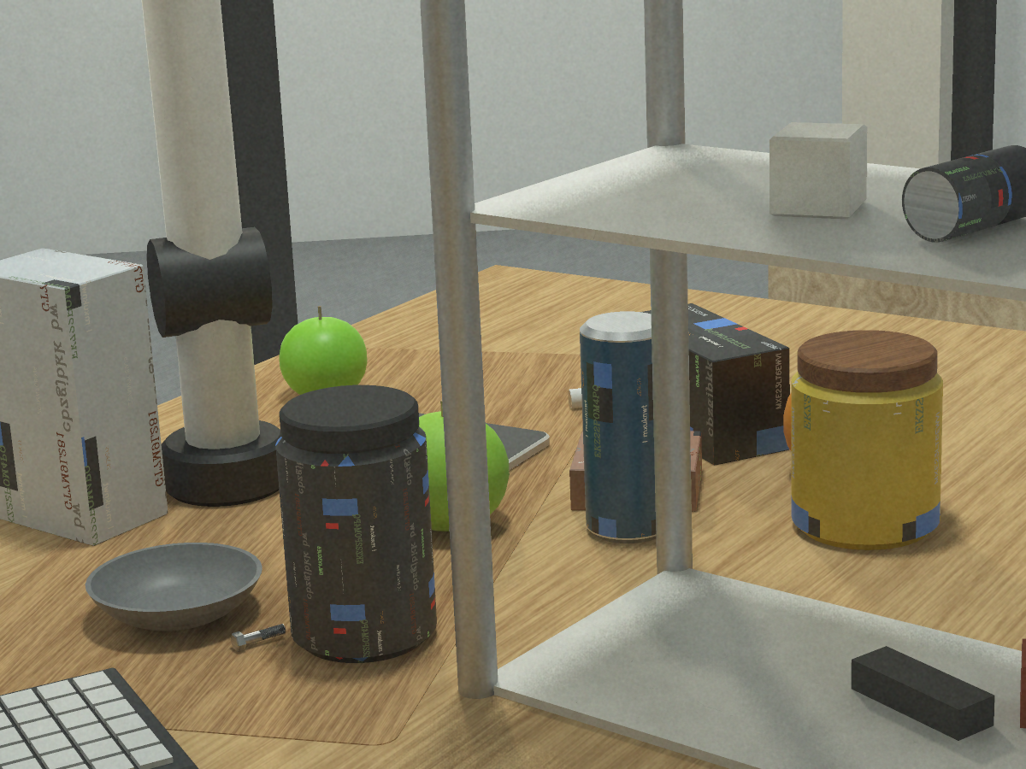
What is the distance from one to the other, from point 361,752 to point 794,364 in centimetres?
67.1

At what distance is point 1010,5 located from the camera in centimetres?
477.3

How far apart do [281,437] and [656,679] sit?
237mm

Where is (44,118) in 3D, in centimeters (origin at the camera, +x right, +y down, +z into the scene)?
(-105.6, -60.1, 469.0)

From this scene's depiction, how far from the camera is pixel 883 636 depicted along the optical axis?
1112 millimetres

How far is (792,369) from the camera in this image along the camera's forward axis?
1582 millimetres

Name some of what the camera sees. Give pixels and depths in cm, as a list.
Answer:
- bowl (174, 584): 121.7 cm
- jar (356, 523): 108.7 cm

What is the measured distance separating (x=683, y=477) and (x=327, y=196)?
3.671 metres

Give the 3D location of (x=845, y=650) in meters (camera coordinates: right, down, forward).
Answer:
(0.175, 0.141, 1.097)

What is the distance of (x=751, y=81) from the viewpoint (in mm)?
4782

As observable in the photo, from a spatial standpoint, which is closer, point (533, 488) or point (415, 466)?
point (415, 466)

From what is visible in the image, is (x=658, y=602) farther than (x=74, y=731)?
Yes

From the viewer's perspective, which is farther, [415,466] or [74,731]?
[415,466]

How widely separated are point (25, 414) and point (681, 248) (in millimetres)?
539

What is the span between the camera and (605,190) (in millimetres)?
1031

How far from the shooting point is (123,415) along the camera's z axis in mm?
1298

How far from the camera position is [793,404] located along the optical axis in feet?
4.094

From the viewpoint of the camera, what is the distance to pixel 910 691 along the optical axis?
101.8cm
